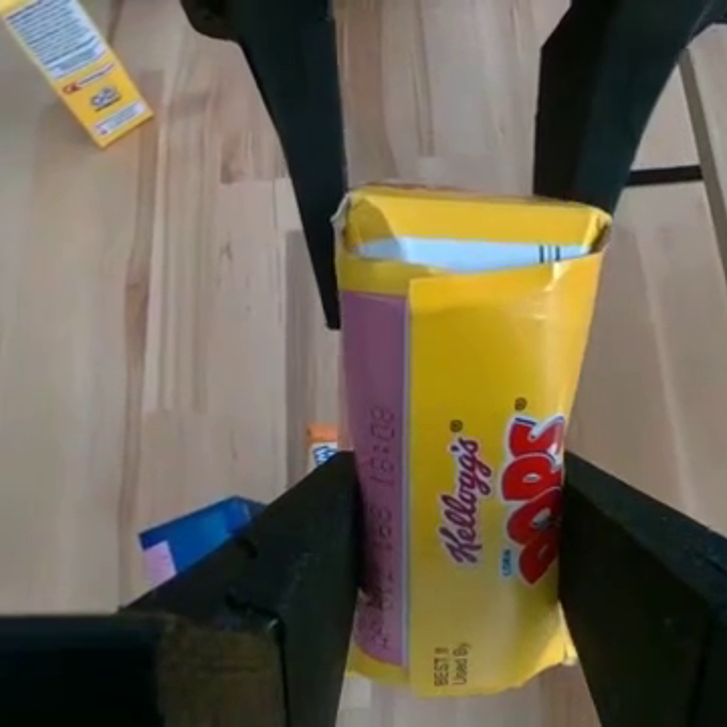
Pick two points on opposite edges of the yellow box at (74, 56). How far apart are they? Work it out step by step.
Physical size ~ 3.9 cm
Opposite edges: (47, 77), (101, 38)
Size in the image = sqrt((101 - 47)**2 + (77 - 38)**2) = 67 px
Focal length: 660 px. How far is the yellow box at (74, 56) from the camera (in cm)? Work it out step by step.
Depth = focal length * physical size / size in the image = 660 * 3.9 / 67 = 38.4 cm
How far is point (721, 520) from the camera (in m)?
0.36
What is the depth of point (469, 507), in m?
0.09
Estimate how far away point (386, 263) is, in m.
0.08
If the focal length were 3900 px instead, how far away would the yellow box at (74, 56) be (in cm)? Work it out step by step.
Depth = focal length * physical size / size in the image = 3900 * 3.9 / 67 = 227.0 cm
